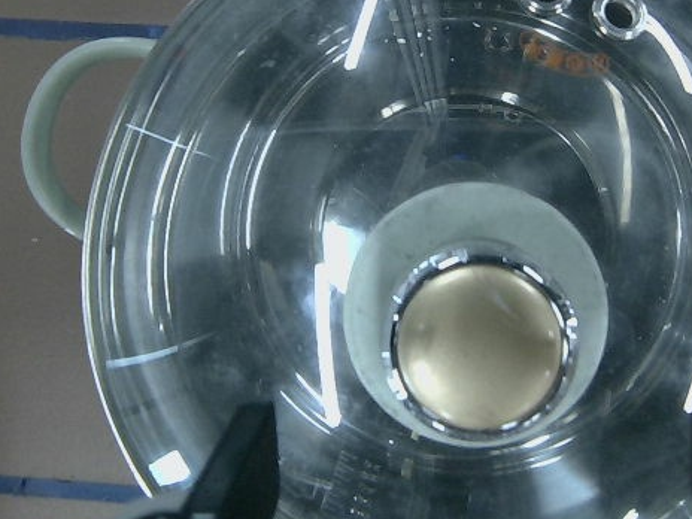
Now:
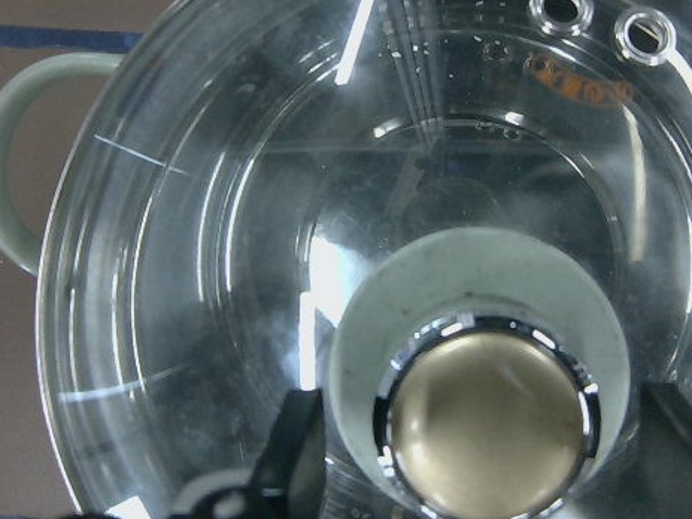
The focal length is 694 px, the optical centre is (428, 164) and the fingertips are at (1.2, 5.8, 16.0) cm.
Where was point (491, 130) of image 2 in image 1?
[492, 112]
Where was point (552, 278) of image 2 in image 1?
[538, 225]
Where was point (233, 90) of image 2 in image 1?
[255, 67]
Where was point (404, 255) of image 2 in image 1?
[408, 207]
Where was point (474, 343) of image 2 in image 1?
[468, 275]
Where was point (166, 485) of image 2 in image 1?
[200, 429]
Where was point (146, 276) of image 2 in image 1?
[178, 238]
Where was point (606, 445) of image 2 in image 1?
[585, 374]
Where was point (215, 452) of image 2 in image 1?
[243, 386]
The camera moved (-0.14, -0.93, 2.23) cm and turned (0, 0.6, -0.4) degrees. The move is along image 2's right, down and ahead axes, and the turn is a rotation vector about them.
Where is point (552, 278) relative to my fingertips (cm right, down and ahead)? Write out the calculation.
Match in image 1: (538, 225)
Lens distortion: small
With the camera's turn undone = (538, 225) rotated by (0, -0.6, 0.4) degrees = (530, 226)
Shift in y = 226 − 278 = -52 px
Pixels from centre = 226 − 164 = 62 px
Depth = (focal length × move down − pixels from centre × move ahead) ÷ shift = (694 × (-0.93) − 62 × 2.23) ÷ (-52) = (-645.42 − 138.26) ÷ (-52) = -783.68 ÷ (-52) = 15.1 cm
Right of the camera = (x − centre x) × depth ÷ focal length = (552 − 428) × 15.1 ÷ 694 = 2.7 cm
Down from the camera = (y − centre y) × depth ÷ focal length = (278 − 164) × 15.1 ÷ 694 = 2.5 cm
Offset = (right, down, depth) − fingertips = (2.7, 2.5, 15.1) − (1.2, 5.8, 16.0) = (1.5, -3.3, -0.9) cm
Between the fingers? no
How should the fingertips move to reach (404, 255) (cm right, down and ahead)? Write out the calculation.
Match in image 1: (408, 207)
Lens distortion: small
With the camera's turn undone = (408, 207) rotated by (0, -0.6, 0.4) degrees = (400, 207)
Shift in y = 207 − 255 = -48 px
Pixels from centre = 207 − 164 = 43 px
Depth = (focal length × move down − pixels from centre × move ahead) ÷ shift = (694 × (-0.93) − 43 × 2.23) ÷ (-48) = (-645.42 − 95.89) ÷ (-48) = -741.31 ÷ (-48) = 15.4 cm
Right of the camera = (x − centre x) × depth ÷ focal length = (404 − 428) × 15.4 ÷ 694 = -0.5 cm
Down from the camera = (y − centre y) × depth ÷ focal length = (255 − 164) × 15.4 ÷ 694 = 2.0 cm
Offset = (right, down, depth) − fingertips = (-0.5, 2.0, 15.4) − (1.2, 5.8, 16.0) = (-1.7, -3.8, -0.6) cm
Between the fingers? no
